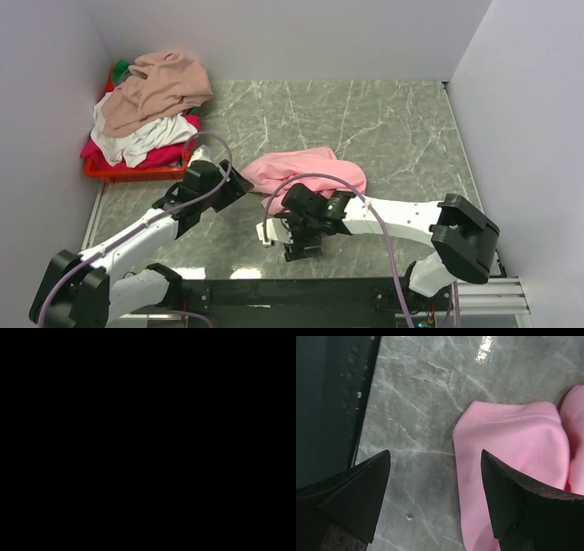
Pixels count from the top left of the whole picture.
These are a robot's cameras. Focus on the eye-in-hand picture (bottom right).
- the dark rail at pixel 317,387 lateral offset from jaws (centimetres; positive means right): -10.7
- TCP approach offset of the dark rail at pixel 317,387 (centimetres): 6.0
